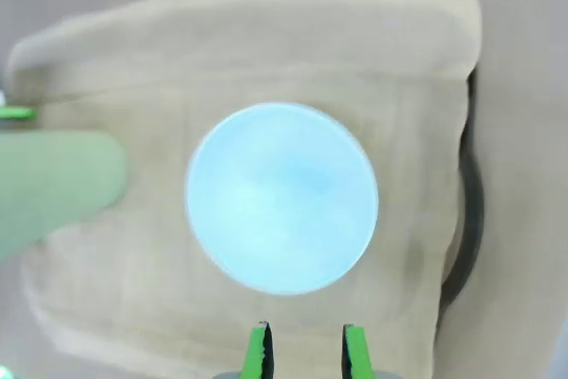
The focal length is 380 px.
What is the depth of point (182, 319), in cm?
32.3
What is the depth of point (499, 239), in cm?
25.1
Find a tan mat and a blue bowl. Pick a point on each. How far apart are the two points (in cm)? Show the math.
Tan mat: at (424, 79), depth ~ 22.0 cm
Blue bowl: at (281, 195), depth ~ 21.8 cm
Gap in the image plane ~ 11.9 cm
Depth gap = 22.0 - 21.8 = 0.2 cm
Straight-line distance = sqrt(gap in the image plane**2 + depth gap**2) = sqrt(11.9**2 + 0.2**2) = 11.9 cm
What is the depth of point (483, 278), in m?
0.262
